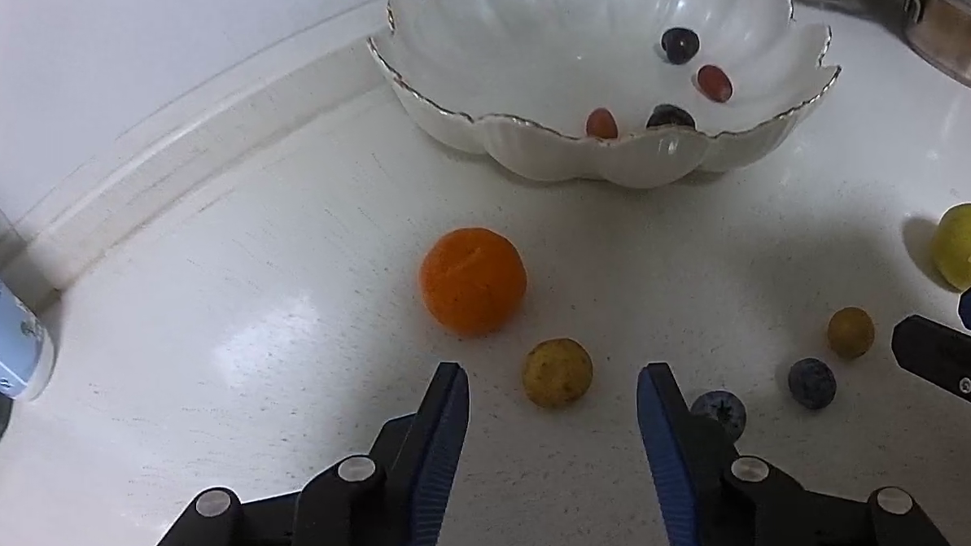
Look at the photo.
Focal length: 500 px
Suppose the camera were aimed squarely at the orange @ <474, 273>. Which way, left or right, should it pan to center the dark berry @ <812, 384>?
Right.
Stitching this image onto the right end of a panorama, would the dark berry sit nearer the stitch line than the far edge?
No.
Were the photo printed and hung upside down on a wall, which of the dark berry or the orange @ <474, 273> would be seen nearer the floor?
The orange.
